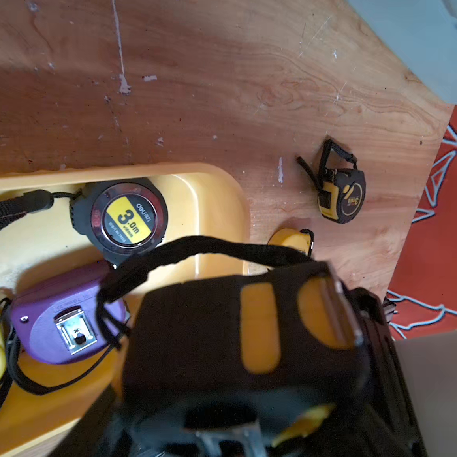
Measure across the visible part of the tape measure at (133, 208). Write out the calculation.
Real span ≈ 5.9 cm
Edges: (82, 234), (161, 195)
Span in pixels = √((161 - 82)² + (234 - 195)²) = 88 px
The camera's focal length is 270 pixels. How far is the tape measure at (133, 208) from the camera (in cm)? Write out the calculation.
Depth = focal length · real span / span in pixels = 270 · 5.9 / 88 = 18.1 cm
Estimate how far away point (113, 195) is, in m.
0.179
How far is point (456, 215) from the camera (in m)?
0.552
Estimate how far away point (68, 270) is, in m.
0.213
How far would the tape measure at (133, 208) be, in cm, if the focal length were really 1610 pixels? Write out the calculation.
Depth = focal length · real span / span in pixels = 1610 · 5.9 / 88 = 107.9 cm
